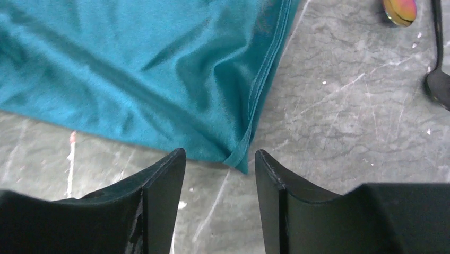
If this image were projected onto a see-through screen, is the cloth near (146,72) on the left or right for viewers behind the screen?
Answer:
right
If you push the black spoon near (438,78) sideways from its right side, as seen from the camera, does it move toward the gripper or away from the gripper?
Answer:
toward the gripper
